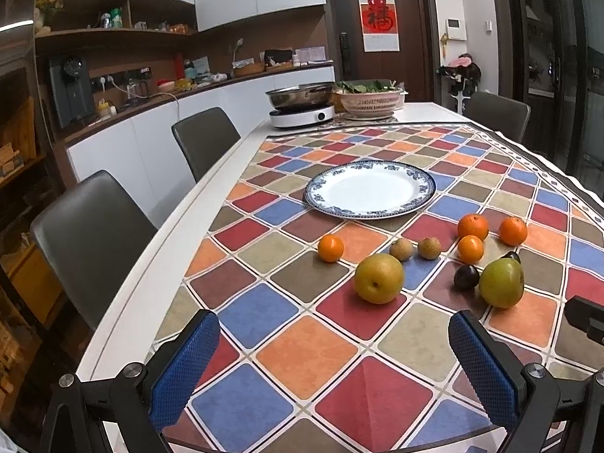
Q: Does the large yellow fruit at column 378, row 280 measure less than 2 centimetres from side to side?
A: No.
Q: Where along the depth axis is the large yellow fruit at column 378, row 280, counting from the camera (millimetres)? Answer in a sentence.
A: The range from the camera to the large yellow fruit at column 378, row 280 is 244 millimetres.
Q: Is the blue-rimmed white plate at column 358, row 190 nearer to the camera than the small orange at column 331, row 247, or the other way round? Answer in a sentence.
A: The small orange at column 331, row 247 and the blue-rimmed white plate at column 358, row 190 differ in depth, and the closer of them is the small orange.
